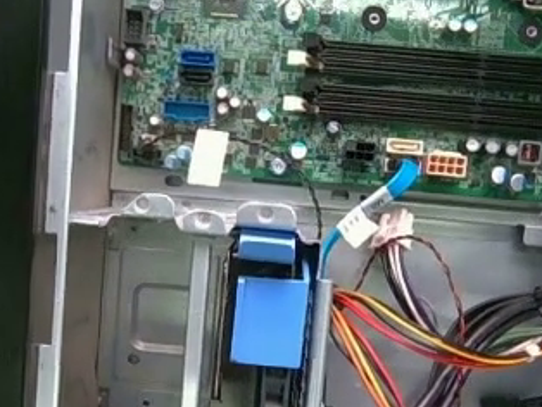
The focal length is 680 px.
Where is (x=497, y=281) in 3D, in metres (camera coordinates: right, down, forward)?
(0.115, 0.041, 0.351)

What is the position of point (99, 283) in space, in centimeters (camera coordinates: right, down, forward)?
(-8.7, 4.1, 33.8)

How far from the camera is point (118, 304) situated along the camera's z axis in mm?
352

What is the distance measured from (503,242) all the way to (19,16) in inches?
10.18

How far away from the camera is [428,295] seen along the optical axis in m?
0.350

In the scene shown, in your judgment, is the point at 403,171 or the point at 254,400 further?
the point at 403,171

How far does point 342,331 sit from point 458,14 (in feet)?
0.532

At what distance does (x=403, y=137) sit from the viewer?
1.104 feet

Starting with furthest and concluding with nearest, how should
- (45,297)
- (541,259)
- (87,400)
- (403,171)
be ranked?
(541,259)
(87,400)
(403,171)
(45,297)

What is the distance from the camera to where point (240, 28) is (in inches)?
13.25

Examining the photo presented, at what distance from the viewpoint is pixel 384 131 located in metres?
0.337

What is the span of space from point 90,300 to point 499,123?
212mm

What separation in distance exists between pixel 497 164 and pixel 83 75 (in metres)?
0.197

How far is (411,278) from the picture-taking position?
13.75 inches

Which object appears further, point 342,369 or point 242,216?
point 342,369

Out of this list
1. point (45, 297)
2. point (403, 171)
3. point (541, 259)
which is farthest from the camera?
point (541, 259)

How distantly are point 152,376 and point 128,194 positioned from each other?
9.7 cm

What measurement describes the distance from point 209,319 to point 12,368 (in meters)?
0.058

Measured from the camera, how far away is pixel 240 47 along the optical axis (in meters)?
0.337

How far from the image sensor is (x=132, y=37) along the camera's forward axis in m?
0.328

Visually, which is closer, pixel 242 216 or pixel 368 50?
pixel 242 216

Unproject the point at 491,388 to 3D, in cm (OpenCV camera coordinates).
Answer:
(11.5, 9.7, 35.4)

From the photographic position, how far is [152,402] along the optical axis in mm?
351
